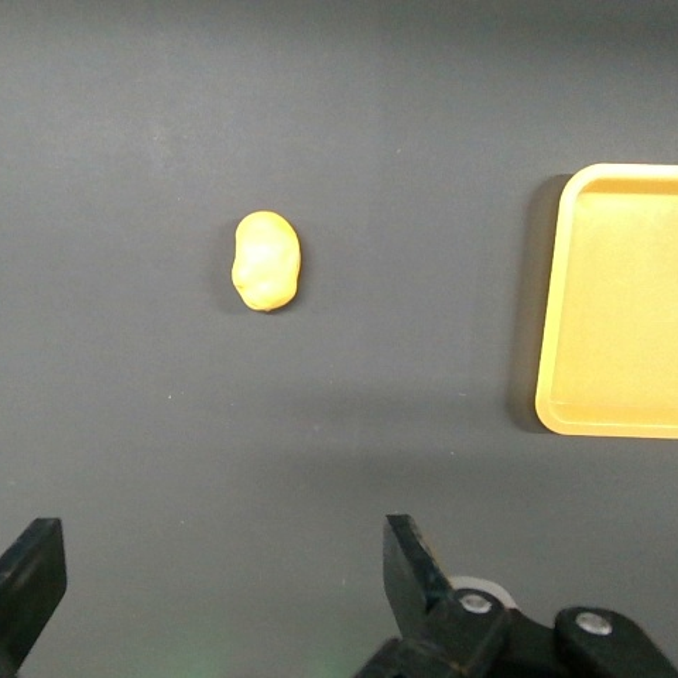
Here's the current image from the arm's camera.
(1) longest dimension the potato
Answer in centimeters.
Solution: About 9.3 cm
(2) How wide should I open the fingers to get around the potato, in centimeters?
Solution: About 6.2 cm
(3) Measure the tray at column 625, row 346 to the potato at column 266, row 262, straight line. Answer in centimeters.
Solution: About 38.0 cm
